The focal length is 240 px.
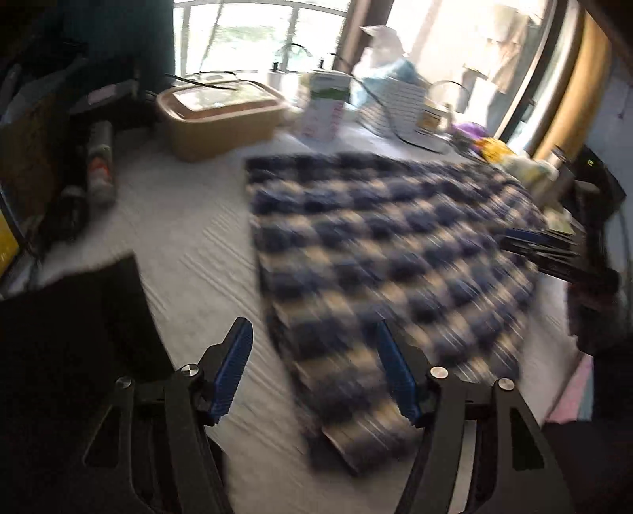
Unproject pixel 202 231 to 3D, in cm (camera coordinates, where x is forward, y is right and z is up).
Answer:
(18.6, -9.3, 2.5)

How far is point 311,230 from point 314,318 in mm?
77

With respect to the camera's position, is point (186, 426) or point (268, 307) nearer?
point (186, 426)

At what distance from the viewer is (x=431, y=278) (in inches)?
7.67

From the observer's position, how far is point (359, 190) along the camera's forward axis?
0.24 m

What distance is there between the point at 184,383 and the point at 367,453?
105 millimetres

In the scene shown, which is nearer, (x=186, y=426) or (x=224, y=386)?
(x=186, y=426)

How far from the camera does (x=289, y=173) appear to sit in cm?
23.3

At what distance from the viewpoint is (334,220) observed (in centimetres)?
21.3

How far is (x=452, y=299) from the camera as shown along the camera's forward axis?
185 millimetres

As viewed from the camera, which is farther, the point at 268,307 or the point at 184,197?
the point at 184,197

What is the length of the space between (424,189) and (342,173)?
10.4 centimetres

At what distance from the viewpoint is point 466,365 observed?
14.2 centimetres

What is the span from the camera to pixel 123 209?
17.9 centimetres

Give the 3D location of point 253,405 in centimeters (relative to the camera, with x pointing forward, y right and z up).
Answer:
(12.1, -3.5, -8.3)

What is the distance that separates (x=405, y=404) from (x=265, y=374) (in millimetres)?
92

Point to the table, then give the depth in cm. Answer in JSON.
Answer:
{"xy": [190, 237], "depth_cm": 18.0}

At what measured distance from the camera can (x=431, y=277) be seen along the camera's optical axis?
0.20 meters
